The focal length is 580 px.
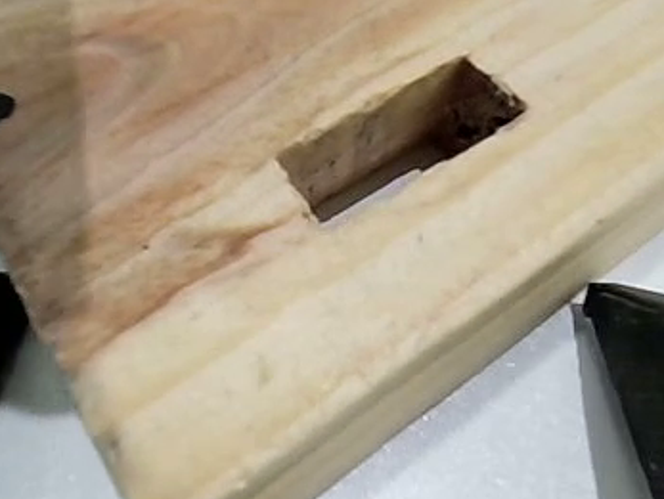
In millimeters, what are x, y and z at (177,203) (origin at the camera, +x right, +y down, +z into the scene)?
(-20, -6, 74)

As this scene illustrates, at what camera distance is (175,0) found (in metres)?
0.102

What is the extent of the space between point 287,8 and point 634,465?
0.307ft

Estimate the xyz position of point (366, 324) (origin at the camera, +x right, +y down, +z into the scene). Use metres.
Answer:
(0.004, 0.009, 0.073)

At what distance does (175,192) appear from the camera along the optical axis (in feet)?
0.245

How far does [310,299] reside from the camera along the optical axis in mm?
68

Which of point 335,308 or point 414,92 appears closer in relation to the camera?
point 335,308

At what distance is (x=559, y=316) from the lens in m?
0.101

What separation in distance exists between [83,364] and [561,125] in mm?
74

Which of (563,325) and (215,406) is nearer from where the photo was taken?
(215,406)

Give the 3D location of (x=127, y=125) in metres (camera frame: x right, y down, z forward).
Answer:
(-0.029, -0.017, 0.080)

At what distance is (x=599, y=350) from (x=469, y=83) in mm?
49

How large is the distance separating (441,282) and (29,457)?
0.066 meters

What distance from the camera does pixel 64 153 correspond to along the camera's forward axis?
3.05 inches

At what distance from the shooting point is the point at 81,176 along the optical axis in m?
0.075

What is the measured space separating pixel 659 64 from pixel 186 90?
0.079 metres

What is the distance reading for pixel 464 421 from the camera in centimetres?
9.2

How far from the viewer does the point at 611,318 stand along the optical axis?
0.292 ft

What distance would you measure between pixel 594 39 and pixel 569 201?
30mm

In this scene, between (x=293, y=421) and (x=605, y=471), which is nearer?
(x=293, y=421)

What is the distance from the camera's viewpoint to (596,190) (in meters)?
0.084
